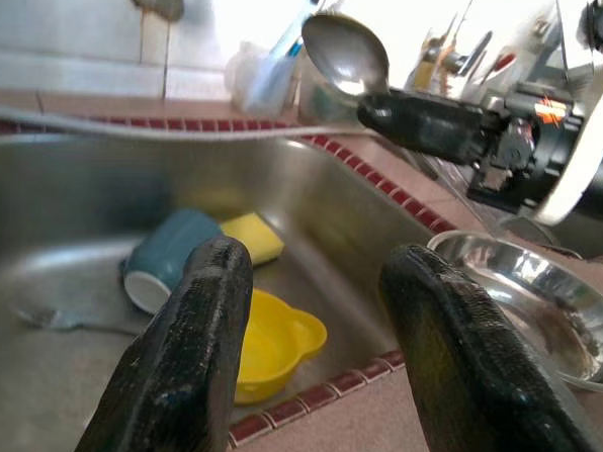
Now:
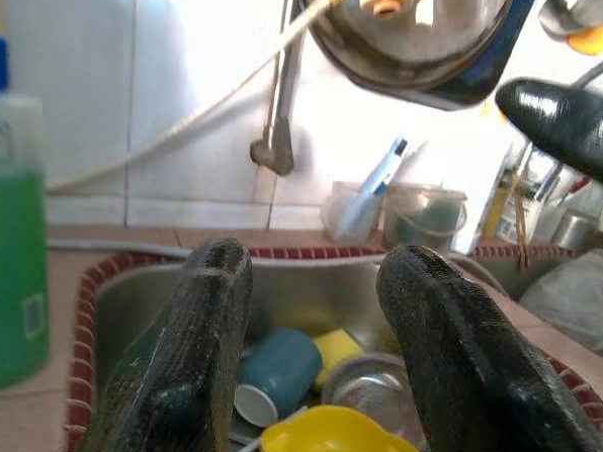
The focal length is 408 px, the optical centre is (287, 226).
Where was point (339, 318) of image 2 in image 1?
[249, 198]
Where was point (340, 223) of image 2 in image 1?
[249, 92]
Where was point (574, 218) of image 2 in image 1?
[493, 99]
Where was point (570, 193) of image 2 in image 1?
[493, 71]
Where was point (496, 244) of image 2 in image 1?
hidden
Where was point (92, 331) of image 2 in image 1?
out of view
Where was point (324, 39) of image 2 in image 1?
out of view
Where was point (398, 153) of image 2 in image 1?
[313, 1]
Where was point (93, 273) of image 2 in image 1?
out of view
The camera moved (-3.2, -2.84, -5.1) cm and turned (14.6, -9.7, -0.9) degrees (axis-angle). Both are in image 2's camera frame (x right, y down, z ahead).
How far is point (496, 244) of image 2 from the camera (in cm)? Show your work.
In image 1: hidden, so can't triangulate
Depth ≈ 70.8 cm
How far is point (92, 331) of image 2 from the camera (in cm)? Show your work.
In image 1: out of view, so can't triangulate
Depth ≈ 31.9 cm
